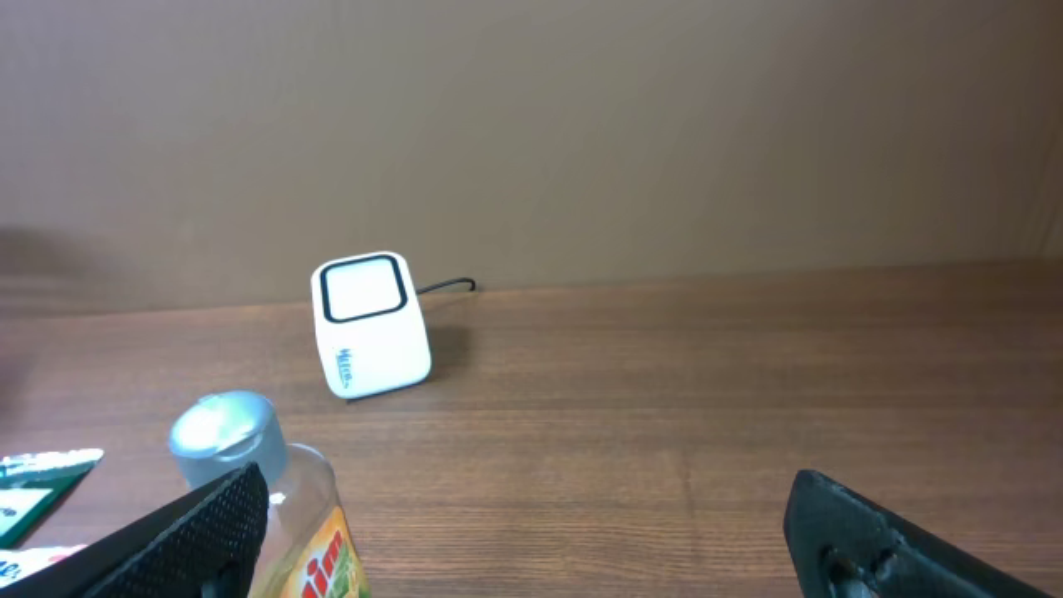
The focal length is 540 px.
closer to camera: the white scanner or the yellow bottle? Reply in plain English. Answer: Pretty sure it's the yellow bottle.
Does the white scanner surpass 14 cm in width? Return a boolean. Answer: false
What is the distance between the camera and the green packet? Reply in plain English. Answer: The camera is 40.2 cm from the green packet.
